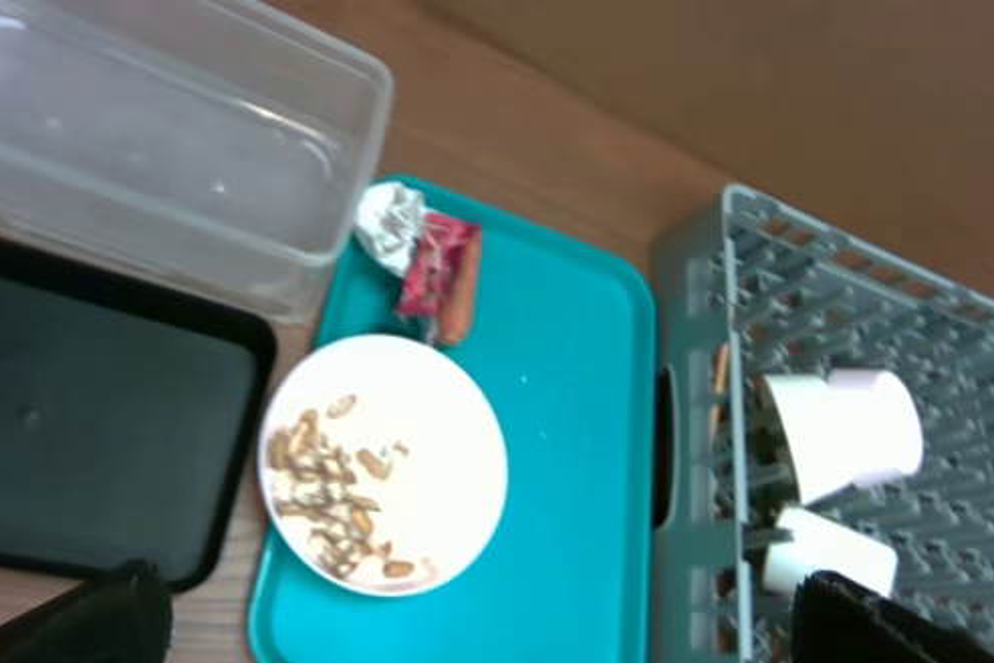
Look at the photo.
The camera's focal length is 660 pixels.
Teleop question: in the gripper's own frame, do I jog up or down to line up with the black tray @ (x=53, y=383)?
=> Down
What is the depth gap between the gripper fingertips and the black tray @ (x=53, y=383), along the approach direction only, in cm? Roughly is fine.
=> Around 30 centimeters
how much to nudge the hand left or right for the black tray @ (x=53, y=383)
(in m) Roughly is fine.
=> 0.28 meters to the left
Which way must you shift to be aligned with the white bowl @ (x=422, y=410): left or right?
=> Left
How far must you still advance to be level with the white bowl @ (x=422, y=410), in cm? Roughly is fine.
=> Around 37 centimeters
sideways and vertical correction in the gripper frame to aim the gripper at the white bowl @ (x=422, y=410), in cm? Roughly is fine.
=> 5 centimeters to the left, then 18 centimeters down
